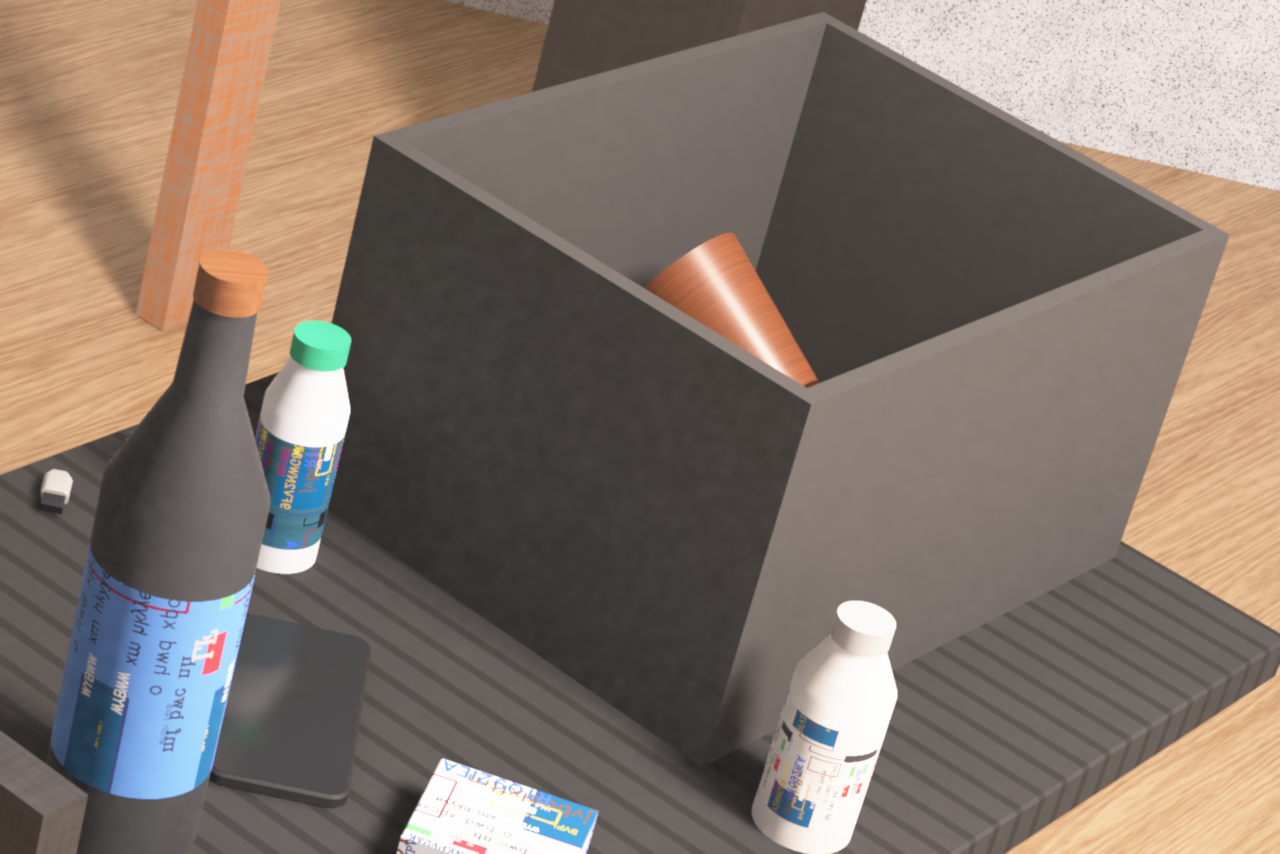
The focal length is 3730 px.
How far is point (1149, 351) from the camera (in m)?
2.104
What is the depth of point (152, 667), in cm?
167.9
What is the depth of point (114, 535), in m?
1.659
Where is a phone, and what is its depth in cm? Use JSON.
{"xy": [292, 713], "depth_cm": 186.0}
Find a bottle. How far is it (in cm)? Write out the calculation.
Pixel: (829, 734)
Endpoints: (782, 710), (881, 742)
Apparent size = √((881 - 782)² + (742 - 710)²) = 104 px
Actual size ≈ 5.2 cm
Distance from the camera = focal length · actual size / apparent size = 3730 · 5.2 / 104 = 186.5 cm
